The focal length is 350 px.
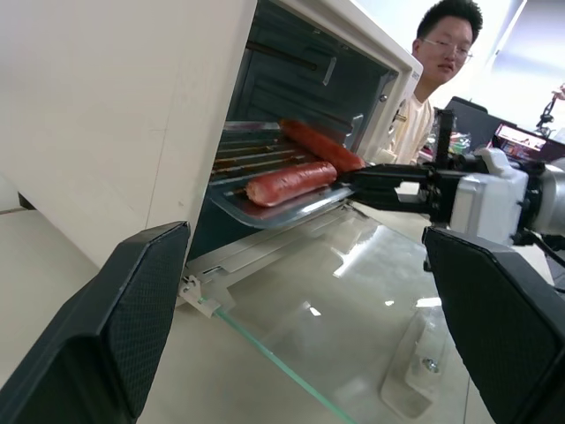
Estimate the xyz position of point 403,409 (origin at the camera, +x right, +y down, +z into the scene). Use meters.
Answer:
(0.074, 0.120, 0.210)

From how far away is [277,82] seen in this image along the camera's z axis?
42.0 cm

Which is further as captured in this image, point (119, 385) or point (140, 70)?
point (140, 70)

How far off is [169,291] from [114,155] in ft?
0.386

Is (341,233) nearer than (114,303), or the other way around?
(114,303)

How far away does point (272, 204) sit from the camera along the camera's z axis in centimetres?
21.9

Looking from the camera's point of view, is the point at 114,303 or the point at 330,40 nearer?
the point at 114,303

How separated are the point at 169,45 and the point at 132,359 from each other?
128 millimetres

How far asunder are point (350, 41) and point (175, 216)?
0.541ft

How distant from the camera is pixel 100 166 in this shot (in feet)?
0.598

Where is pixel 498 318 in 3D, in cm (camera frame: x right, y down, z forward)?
(4.3, 2.1, 6.8)

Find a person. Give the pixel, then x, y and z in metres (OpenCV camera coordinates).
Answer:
(441, 53), at (0.439, -0.443, 0.945)

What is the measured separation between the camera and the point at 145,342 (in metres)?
0.070

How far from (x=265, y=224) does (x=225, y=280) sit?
0.042 meters

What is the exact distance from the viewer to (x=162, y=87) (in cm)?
15.1

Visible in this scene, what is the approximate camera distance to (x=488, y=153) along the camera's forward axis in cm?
24.8

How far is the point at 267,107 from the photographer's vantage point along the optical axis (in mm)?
441

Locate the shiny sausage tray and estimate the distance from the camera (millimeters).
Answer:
(266, 212), 209 millimeters

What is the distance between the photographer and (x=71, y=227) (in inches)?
8.25
